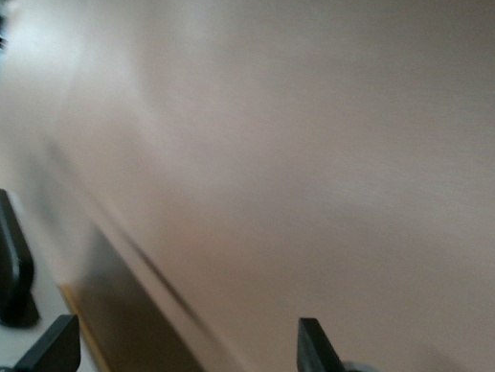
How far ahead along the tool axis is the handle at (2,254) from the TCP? 16.7 centimeters.
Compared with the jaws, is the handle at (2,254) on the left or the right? Left.
